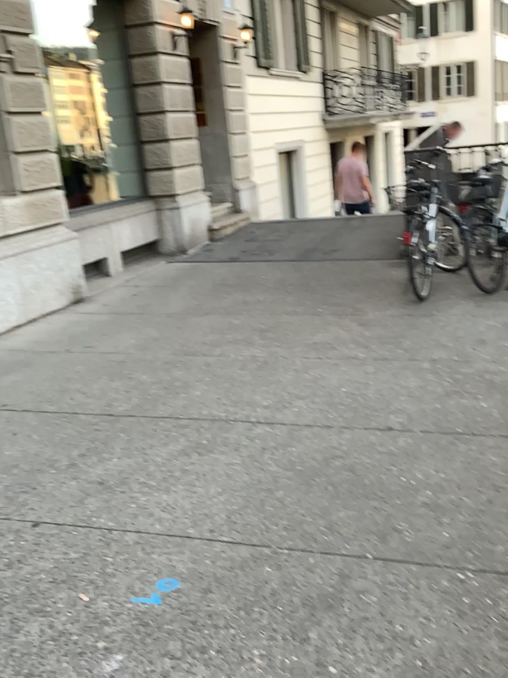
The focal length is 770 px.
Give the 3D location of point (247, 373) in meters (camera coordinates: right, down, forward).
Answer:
(-0.04, 0.21, 4.69)

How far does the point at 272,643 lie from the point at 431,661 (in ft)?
1.49

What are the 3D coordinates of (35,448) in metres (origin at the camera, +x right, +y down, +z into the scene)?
(-1.07, 0.54, 3.80)

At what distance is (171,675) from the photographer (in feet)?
7.00

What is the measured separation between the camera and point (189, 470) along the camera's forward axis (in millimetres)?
3429

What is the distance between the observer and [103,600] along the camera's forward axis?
250 centimetres

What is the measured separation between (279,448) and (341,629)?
4.49ft

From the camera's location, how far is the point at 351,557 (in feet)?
8.62

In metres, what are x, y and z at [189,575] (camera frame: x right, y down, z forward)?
(-0.22, 0.80, 2.60)

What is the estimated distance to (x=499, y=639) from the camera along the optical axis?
2154 mm

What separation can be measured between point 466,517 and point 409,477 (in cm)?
39

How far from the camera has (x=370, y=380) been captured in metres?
4.36

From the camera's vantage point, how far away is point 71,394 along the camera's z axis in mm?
4572

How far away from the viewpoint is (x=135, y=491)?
325cm

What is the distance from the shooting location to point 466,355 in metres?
4.64
